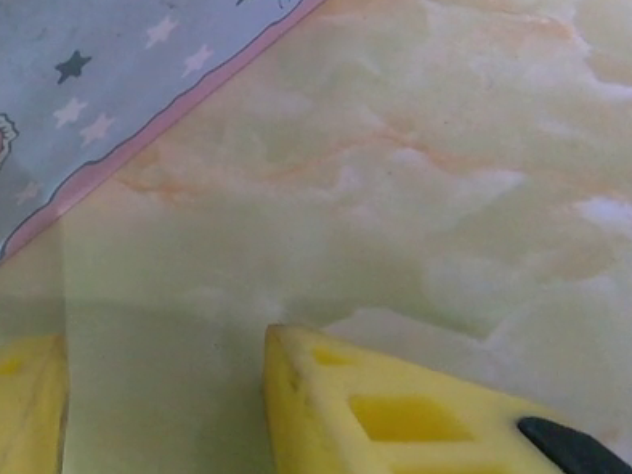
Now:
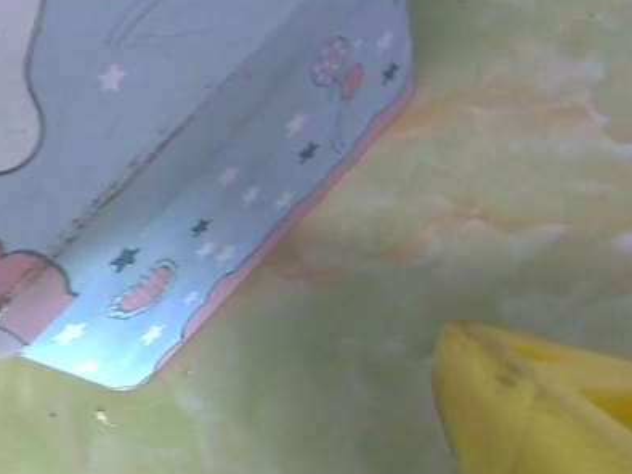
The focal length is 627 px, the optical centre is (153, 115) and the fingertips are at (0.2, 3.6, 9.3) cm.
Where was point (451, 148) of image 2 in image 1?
[393, 49]
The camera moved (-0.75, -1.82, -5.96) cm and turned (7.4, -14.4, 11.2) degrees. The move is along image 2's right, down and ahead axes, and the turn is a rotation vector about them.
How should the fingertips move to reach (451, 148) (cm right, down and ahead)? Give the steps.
In image 1: (393, 49)
Lens distortion: small
With the camera's turn undone = (393, 49) rotated by (-7.4, 14.4, -11.2) degrees = (580, 59)
Disparity in x = 580 - 451 = 129 px
Pixels from centre = 580 - 153 = 427 px
Depth = (focal length * move right - pixels from centre * move ahead) / disparity = (627 * (-0.75) - 427 * (-5.96)) / 129 = (-470.25 - (-2544.92)) / 129 = 2074.67 / 129 = 16.1 cm
Right of the camera = (x - centre x) * depth / focal length = (451 - 153) * 16.1 / 627 = 7.7 cm
Down from the camera = (y - centre y) * depth / focal length = (148 - 115) * 16.1 / 627 = 0.8 cm
From the fingertips = (right, down, depth) - fingertips = (7.7, 0.8, 16.1) - (0.2, 3.6, 9.3) = (7.5, -2.8, 6.8) cm
Between the fingers? no
